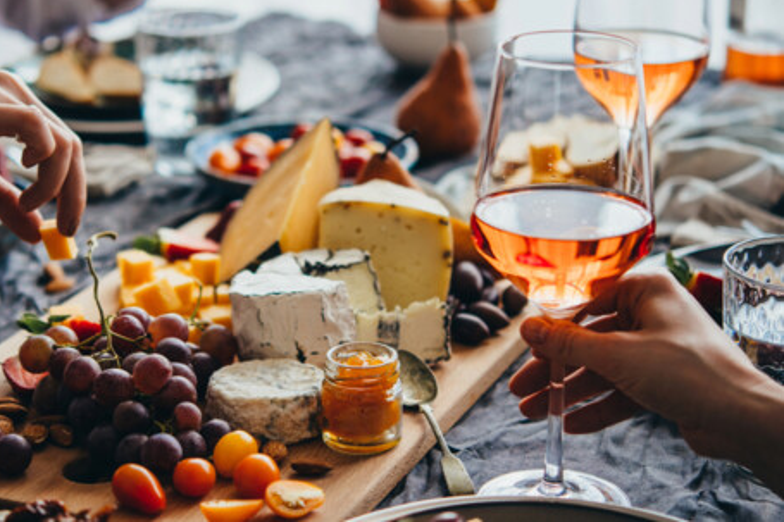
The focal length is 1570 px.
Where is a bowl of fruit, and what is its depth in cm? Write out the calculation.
Position in the image: (276, 136)
Opposite edges: (186, 154), (414, 142)
Span in the image = sqrt((414 - 186)**2 + (154 - 142)**2) = 228 px
Actual span ~ 16.9 cm
Depth = focal length * actual span / span in the image = 1570 * 16.9 / 228 = 116.4 cm
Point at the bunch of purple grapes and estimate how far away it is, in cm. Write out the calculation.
Position in the image: (133, 388)
Opposite edges: (24, 367), (204, 393)
Span in the image = sqrt((204 - 24)**2 + (393 - 367)**2) = 182 px
Actual span ~ 9.4 cm
Depth = focal length * actual span / span in the image = 1570 * 9.4 / 182 = 81.1 cm
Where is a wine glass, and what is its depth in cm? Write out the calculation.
Position in the image: (564, 197)
Opposite edges: (553, 493), (571, 31)
Span in the image = sqrt((571 - 553)**2 + (493 - 31)**2) = 462 px
Actual span ~ 21.3 cm
Depth = focal length * actual span / span in the image = 1570 * 21.3 / 462 = 72.4 cm
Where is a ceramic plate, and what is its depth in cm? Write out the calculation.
Position in the image: (128, 112)
Opposite edges: (45, 102), (280, 81)
Span in the image = sqrt((280 - 45)**2 + (102 - 81)**2) = 236 px
Actual span ~ 18.8 cm
Depth = focal length * actual span / span in the image = 1570 * 18.8 / 236 = 125.1 cm
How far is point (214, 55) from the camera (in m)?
1.189
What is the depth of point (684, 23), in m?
0.952
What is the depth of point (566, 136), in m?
0.727
